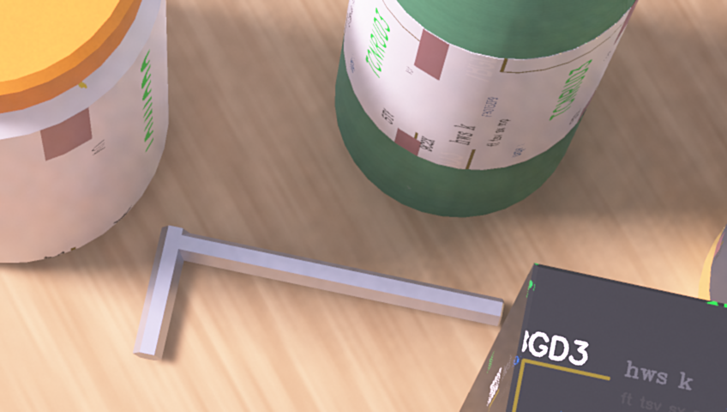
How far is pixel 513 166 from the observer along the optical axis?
0.582 metres

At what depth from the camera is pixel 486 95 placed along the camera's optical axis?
530mm

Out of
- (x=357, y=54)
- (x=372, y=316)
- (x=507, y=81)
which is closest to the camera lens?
(x=507, y=81)

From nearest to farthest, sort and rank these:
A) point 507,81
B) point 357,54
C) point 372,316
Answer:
point 507,81, point 357,54, point 372,316

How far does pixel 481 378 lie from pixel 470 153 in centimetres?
7.9

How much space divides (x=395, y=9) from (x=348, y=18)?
5.6 centimetres

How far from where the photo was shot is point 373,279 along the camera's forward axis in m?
0.606

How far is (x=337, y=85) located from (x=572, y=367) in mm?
199

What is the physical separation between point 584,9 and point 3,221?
0.152 m

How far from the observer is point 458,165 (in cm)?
57.7

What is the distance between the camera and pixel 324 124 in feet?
2.042

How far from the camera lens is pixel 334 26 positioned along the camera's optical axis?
630 millimetres

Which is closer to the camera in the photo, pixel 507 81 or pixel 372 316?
pixel 507 81

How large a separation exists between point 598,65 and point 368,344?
105 mm

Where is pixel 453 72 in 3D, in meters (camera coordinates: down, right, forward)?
(-0.027, 0.019, 0.521)

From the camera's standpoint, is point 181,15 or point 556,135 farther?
point 181,15

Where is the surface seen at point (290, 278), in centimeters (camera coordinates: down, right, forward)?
(1.7, -1.8, 60.6)

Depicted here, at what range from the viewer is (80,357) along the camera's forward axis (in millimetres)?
602

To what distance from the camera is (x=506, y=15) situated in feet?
1.592

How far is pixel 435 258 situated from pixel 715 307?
0.187 metres

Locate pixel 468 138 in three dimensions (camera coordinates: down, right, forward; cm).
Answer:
(-1.5, 2.3, 55.8)

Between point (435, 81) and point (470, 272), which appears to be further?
point (470, 272)

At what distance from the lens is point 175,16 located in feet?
2.059
